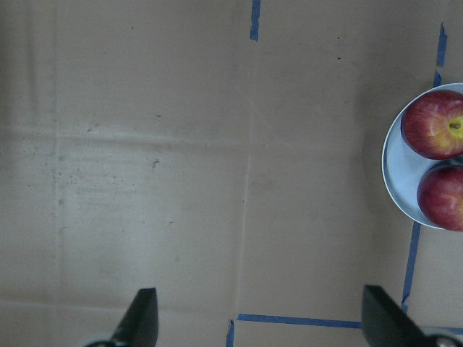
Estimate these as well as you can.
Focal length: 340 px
Q1. In the tool frame, what's the up-or-down component of the offset to the apple @ (431, 124) from the tool axis?
[1] 9.0 cm up
[2] 9.0 cm down
A1. [1] 9.0 cm up

Q2. Identify whether the apple @ (431, 124) is left or right of the gripper in the image.
[1] right
[2] left
A2. [1] right

Q3. What's the approach distance from the fingertips to the apple @ (431, 124)?
[1] 21.5 cm
[2] 10.2 cm
A3. [1] 21.5 cm

